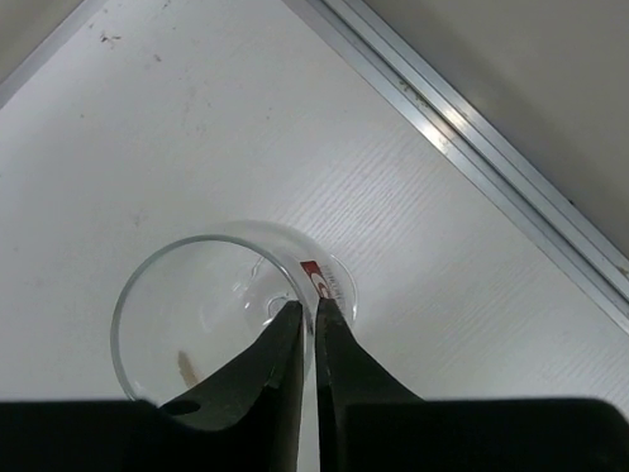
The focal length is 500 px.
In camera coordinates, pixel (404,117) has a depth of 0.35m.
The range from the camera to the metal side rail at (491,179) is 0.34m.
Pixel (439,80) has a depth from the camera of 0.35m.
